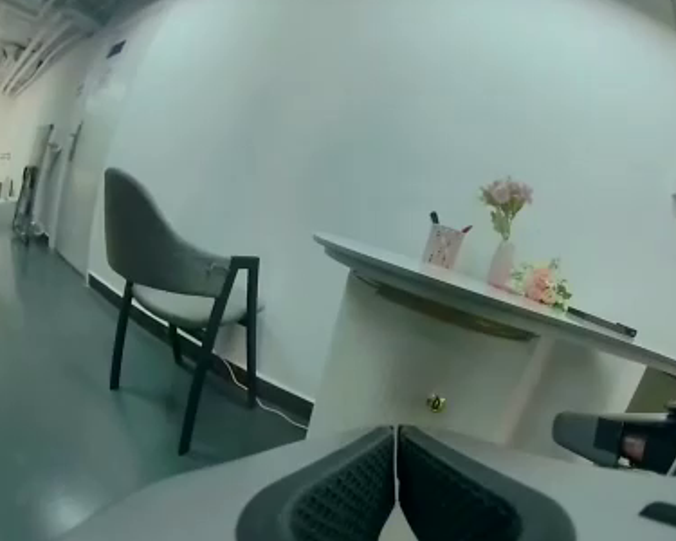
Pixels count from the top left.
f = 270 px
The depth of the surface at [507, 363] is 13.4 inches.
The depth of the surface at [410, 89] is 35.3 inches.
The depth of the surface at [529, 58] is 28.6 inches.
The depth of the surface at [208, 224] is 48.6 inches.
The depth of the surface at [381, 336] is 15.5 inches.
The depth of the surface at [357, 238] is 38.2 inches.
